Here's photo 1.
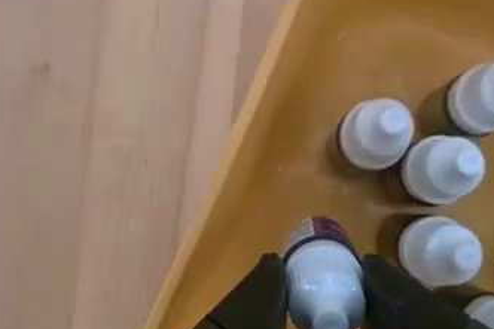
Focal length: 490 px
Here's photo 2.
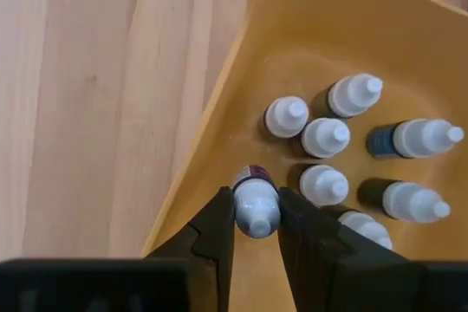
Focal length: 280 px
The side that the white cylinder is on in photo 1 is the right.
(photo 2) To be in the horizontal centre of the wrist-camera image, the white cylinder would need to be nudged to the left.
